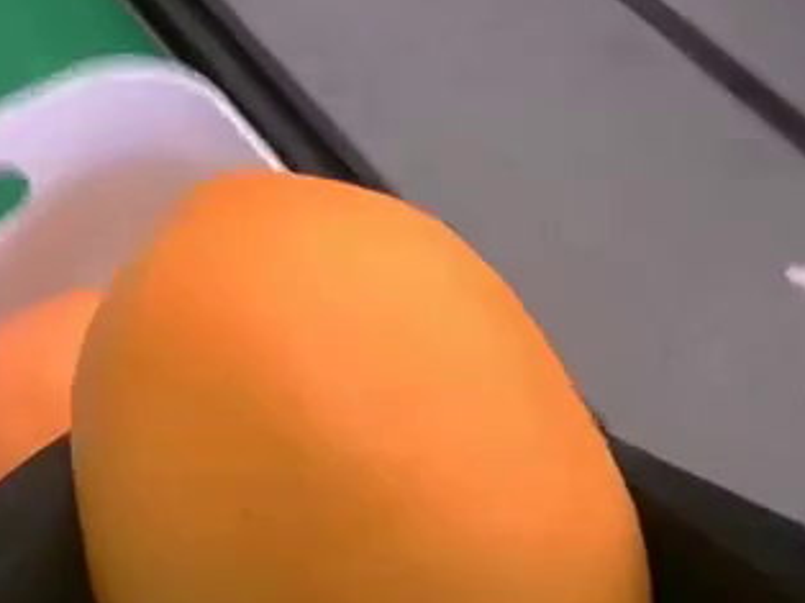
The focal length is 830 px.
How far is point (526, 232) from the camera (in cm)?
123.7
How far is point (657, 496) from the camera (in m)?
0.09
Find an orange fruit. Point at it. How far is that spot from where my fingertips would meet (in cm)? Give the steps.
Where the fingertips would meet: pixel (361, 459), depth ≈ 10.9 cm
Orange fruit: pixel (352, 491), depth ≈ 6.7 cm
Forward = object depth - fingertip depth = 6.7 - 10.9 = -4.2 cm
Right of the fingertips ≈ -0.5 cm
Down from the fingertips ≈ -0.5 cm
Distance = √(forward² + right² + down²) = √((-4.2)² + (-0.5)² + (-0.5)²) = 4.3 cm
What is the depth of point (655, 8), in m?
1.48
